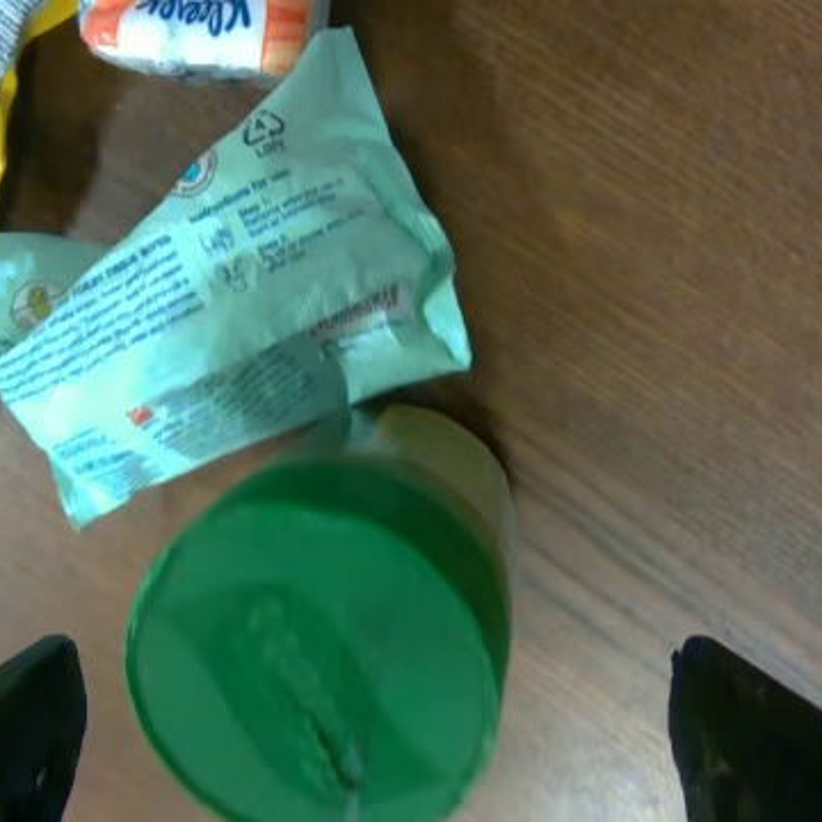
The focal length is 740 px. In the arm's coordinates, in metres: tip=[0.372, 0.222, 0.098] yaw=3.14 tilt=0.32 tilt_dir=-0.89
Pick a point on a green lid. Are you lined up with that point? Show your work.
Green lid: pixel (318, 626)
Spot straight below the gripper: (395, 604)
Offset right in the image ~ -0.013 m
Offset up in the image ~ -0.005 m
Image right, in the arm's axes = (cos(yaw), sin(yaw)) = (cos(3.14), sin(3.14)) = (-1.000, 0.002)
Image up, in the arm's axes = (-sin(yaw), cos(yaw)) = (-0.002, -1.000)
Move = offset right * image right + offset up * image up = -0.013 * (-1.000, 0.002) + (-0.005) * (-0.002, -1.000) = (0.013, 0.005) m
New position = tip + move = (0.372, 0.222) + (0.013, 0.005) = (0.385, 0.227) m
Distance to move = sqrt(0.013**2 + 0.005**2) = 0.014 m
Lined up (within 0.02 m)? 0.014 < 0.02, so yes
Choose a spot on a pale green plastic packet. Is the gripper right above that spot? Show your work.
Pale green plastic packet: pixel (172, 343)
Spot straight below the gripper: (395, 604)
Offset right in the image ~ -0.056 m
Offset up in the image ~ 0.037 m
Image right, in the arm's axes = (cos(yaw), sin(yaw)) = (cos(3.14), sin(3.14)) = (-1.000, 0.002)
Image up, in the arm's axes = (-sin(yaw), cos(yaw)) = (-0.002, -1.000)
Move = offset right * image right + offset up * image up = -0.056 * (-1.000, 0.002) + 0.037 * (-0.002, -1.000) = (0.056, -0.037) m
New position = tip + move = (0.372, 0.222) + (0.056, -0.037) = (0.428, 0.185) m
Distance to move = sqrt(0.056**2 + (-0.037)**2) = 0.067 m
Lined up (within 0.02 m)? 0.067 >= 0.02, so no
